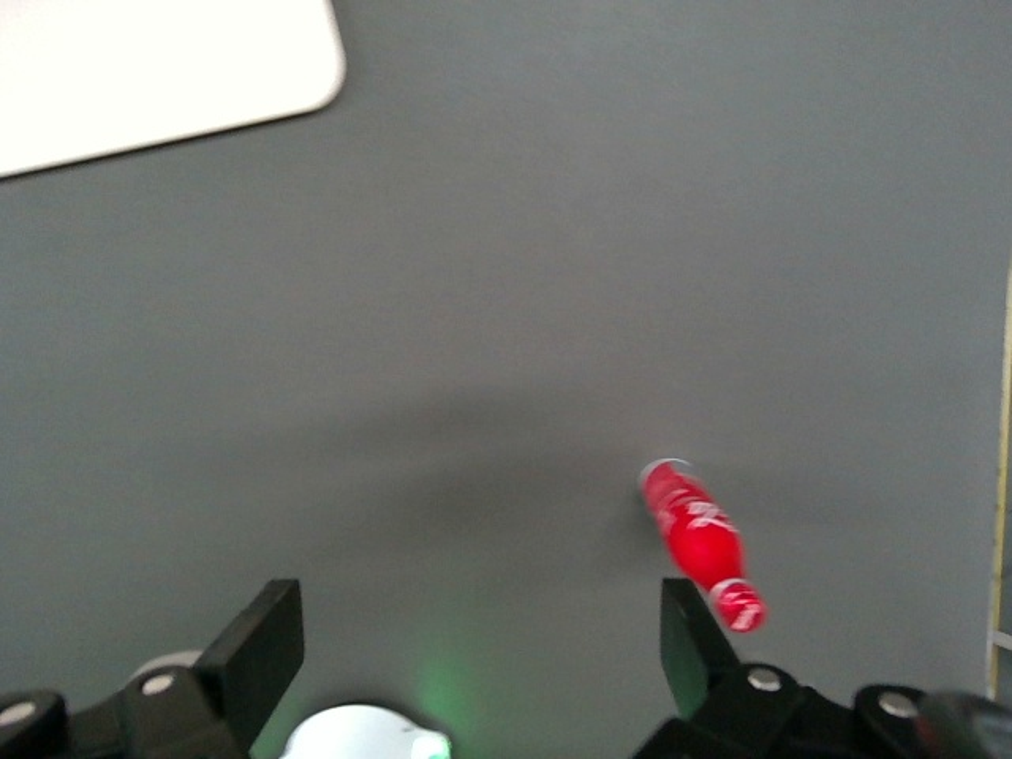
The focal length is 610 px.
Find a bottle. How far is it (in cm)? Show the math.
Position in the image: (701, 543)
Endpoints: (676, 565), (733, 526)
Size in pixels = sqrt((733 - 676)^2 + (565 - 526)^2) = 69 px
Physical size ≈ 5.0 cm
Depth = focal length * physical size / size in pixels = 610 * 5.0 / 69 = 44.2 cm
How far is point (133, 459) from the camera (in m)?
0.53
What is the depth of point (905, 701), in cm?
8.7
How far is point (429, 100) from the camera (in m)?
0.45
